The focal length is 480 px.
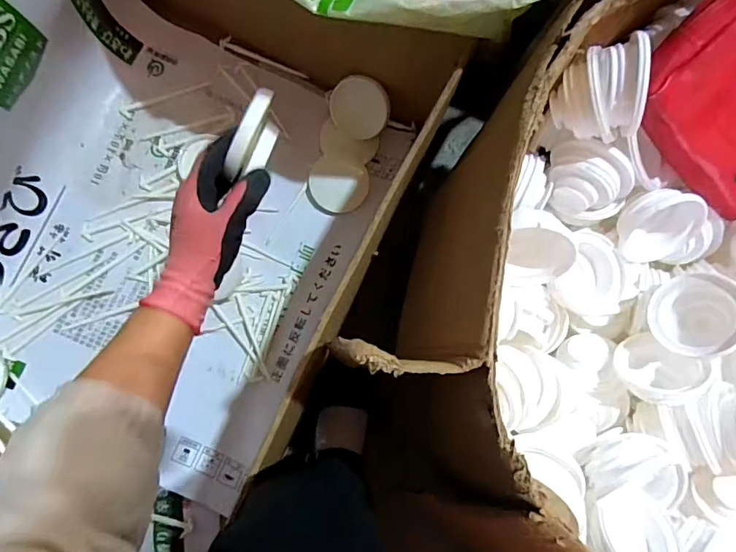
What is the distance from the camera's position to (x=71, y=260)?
25.28 inches

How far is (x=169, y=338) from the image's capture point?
37.5 centimetres

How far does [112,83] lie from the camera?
649mm

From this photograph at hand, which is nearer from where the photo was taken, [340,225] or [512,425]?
[512,425]

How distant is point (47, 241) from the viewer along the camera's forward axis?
635 mm

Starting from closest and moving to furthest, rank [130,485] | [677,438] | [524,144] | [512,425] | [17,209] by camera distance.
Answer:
[524,144] → [130,485] → [512,425] → [677,438] → [17,209]

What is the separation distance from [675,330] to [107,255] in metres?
0.671

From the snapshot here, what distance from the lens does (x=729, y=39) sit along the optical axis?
34.2 centimetres

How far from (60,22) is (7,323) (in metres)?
0.386

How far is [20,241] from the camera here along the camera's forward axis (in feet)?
2.054

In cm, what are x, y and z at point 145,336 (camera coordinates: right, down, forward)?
(-17.2, 4.7, 36.8)

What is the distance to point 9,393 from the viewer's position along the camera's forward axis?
60.8 centimetres

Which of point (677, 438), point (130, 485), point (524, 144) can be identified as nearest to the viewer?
point (524, 144)

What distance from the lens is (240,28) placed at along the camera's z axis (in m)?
0.672

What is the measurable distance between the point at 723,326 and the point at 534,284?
0.168m

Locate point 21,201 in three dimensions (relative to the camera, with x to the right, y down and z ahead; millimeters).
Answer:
(-445, -96, 612)

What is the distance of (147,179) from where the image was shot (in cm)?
65.0

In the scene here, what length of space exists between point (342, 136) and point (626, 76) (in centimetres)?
38.8

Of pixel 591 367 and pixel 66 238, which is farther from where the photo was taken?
pixel 66 238

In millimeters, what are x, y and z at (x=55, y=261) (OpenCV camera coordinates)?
(-419, -20, 638)

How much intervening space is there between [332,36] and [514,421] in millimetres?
553

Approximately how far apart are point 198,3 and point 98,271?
38.8 centimetres

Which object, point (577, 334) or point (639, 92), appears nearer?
point (639, 92)
